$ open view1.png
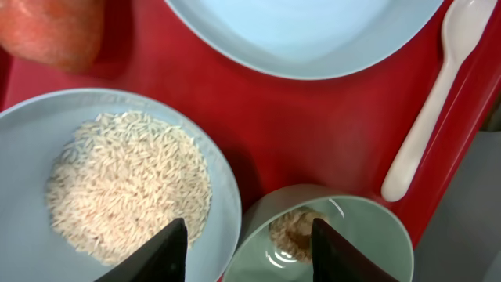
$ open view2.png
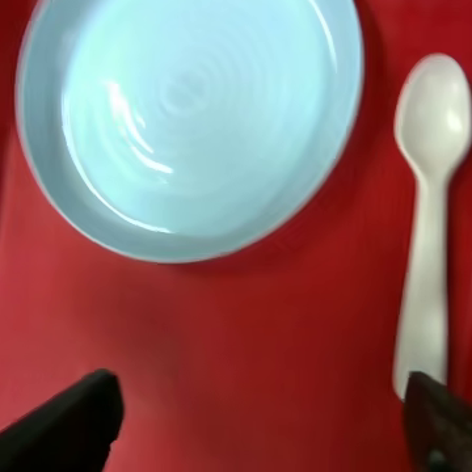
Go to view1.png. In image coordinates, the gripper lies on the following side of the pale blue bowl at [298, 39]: left.
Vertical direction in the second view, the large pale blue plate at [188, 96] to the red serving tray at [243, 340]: down.
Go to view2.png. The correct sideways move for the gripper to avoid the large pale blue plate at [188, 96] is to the right.
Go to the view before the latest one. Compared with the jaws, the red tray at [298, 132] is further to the right in the image.
